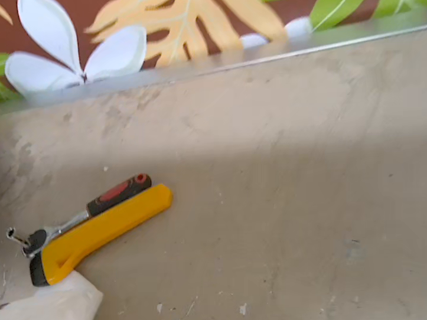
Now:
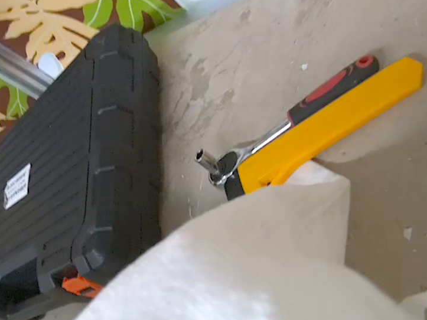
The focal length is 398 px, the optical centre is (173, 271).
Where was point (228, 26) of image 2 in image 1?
[53, 121]
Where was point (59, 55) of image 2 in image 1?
out of view
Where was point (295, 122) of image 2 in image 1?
[91, 215]
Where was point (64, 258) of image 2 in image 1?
out of view
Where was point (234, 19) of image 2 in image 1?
[58, 117]
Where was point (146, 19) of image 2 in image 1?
out of view
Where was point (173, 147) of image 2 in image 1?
out of view
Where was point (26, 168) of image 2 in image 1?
out of view
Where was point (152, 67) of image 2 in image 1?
out of view
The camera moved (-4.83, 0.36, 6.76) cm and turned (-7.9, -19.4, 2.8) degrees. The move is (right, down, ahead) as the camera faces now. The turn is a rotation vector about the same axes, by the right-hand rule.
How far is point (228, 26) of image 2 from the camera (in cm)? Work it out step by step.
Same point in image 1: (53, 121)
Lens distortion: small, but non-square pixels can throw off triangulation
Depth ≈ 41.2 cm
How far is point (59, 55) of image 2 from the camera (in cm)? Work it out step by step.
Same point in image 1: out of view, so can't triangulate
Depth ≈ 67.0 cm
